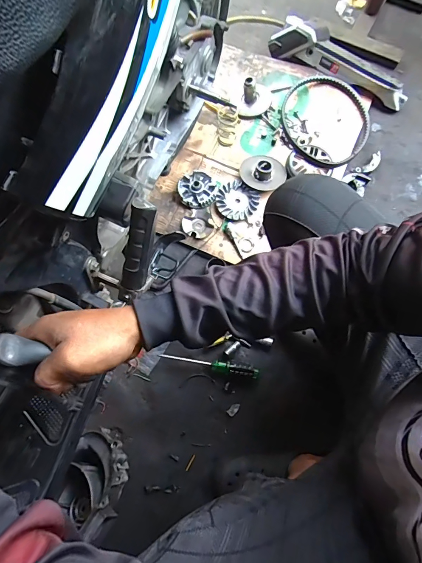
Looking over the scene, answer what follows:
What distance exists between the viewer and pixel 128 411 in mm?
743

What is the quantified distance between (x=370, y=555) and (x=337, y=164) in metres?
0.781

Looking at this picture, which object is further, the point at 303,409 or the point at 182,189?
the point at 182,189

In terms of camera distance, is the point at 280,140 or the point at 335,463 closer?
the point at 335,463

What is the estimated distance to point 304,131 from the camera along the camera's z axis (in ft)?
2.999

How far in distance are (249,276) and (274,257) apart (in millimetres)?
37

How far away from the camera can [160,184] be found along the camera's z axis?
900 millimetres

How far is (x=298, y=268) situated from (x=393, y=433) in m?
0.181

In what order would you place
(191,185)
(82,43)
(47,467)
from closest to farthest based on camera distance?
(82,43), (47,467), (191,185)

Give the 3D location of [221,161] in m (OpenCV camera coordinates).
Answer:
(0.029, -0.319, 0.907)

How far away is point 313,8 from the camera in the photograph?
1089mm

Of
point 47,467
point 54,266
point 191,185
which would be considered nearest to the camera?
point 54,266

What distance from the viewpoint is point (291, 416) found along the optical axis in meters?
0.730

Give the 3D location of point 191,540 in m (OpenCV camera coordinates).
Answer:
(-0.020, 0.268, 0.352)

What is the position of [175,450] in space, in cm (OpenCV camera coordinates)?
(-7.4, 35.8, 71.8)

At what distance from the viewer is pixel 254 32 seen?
101.6 cm

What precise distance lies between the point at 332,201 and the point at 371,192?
53.8 cm

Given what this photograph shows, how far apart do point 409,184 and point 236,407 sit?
2.376 feet

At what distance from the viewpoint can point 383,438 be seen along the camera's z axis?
34.2 centimetres

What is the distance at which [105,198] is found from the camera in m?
0.438

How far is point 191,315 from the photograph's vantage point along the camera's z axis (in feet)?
1.075

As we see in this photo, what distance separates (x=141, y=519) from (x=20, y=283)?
57.2 cm

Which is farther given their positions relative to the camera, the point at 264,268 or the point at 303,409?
the point at 303,409
